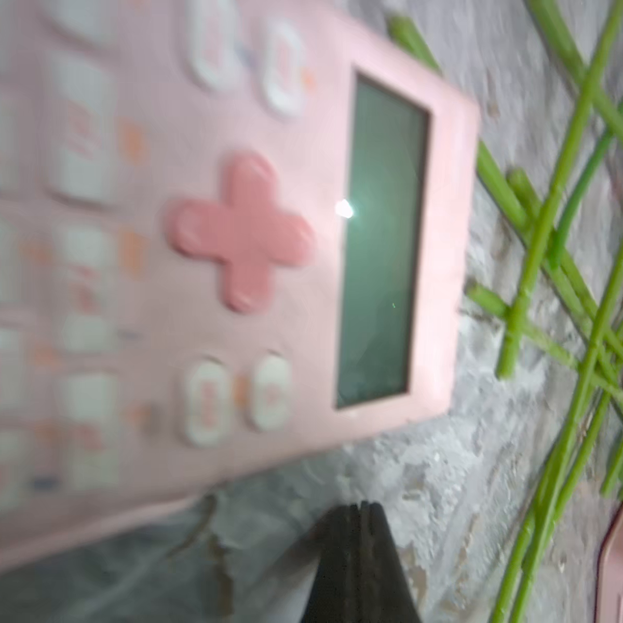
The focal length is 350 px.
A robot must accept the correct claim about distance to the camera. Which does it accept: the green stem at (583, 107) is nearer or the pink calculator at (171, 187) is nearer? The pink calculator is nearer.
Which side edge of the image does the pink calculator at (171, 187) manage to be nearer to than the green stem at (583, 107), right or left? Left.
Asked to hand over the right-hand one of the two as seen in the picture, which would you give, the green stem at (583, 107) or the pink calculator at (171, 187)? The green stem.
